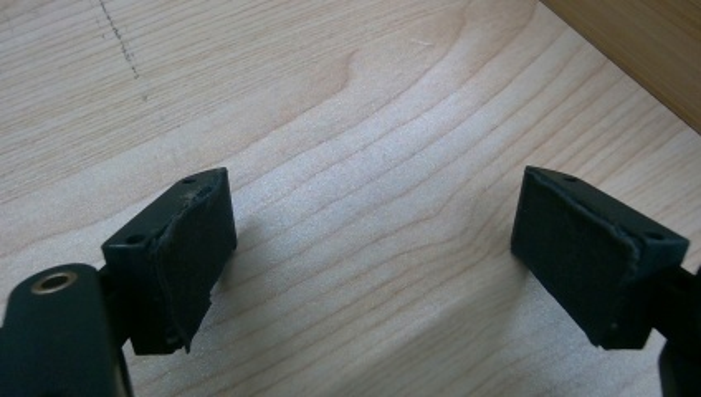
**How far away from the viewer does point (693, 234) sit?**
about 10.3 cm

**How far away from the viewer does point (303, 53) sit?**
about 12.9 cm

**How far away from the viewer does point (377, 273) sit?**
about 9.6 cm

**How far away from the viewer does point (144, 341) sit?**
about 6.2 cm

**How far away from the viewer does point (551, 313) sit?**
about 9.3 cm

**How far away from the viewer does point (316, 325) sit?**
about 9.1 cm

